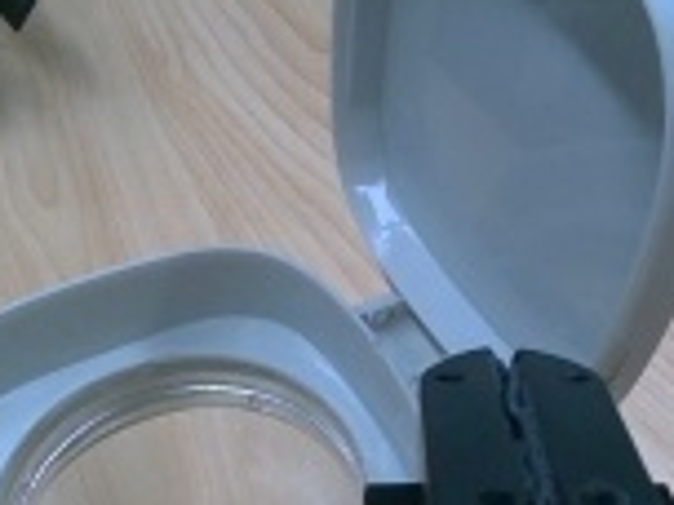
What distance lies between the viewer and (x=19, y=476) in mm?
170

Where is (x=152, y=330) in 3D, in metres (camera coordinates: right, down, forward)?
(-0.034, 0.015, 0.185)

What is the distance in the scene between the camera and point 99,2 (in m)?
0.441

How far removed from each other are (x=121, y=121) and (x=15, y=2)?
0.056 m

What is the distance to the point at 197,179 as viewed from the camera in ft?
1.170

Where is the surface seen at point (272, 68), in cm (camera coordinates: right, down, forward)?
(-2.5, -7.4, 40.8)

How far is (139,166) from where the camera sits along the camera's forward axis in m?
0.362

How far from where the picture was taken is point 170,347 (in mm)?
185

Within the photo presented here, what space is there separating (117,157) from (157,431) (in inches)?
4.95

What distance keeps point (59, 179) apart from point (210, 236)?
6.2 cm

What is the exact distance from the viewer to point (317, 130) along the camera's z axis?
37.8 cm

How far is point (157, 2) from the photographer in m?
0.443

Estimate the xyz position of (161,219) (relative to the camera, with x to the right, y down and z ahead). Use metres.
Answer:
(-0.059, -0.010, 0.341)

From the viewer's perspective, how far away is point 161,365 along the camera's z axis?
7.24 inches

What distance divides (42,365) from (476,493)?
0.114 meters

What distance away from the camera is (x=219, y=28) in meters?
0.429
